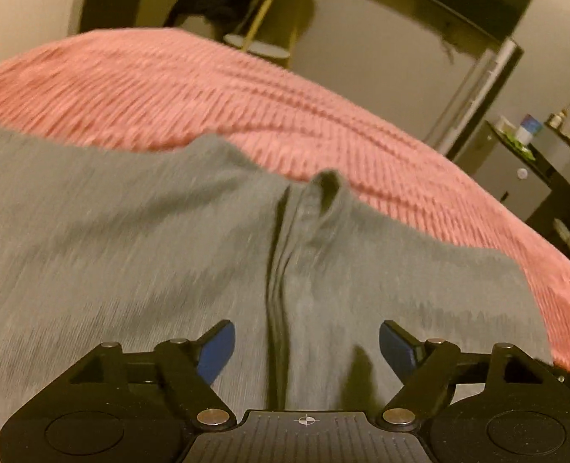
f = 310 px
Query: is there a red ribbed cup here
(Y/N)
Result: N
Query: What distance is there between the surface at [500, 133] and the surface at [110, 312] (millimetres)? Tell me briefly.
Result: Roughly 1719 millimeters in a straight line.
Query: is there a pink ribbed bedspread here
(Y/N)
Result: Y
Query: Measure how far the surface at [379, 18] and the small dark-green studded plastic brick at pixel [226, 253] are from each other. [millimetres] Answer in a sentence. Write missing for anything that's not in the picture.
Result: missing
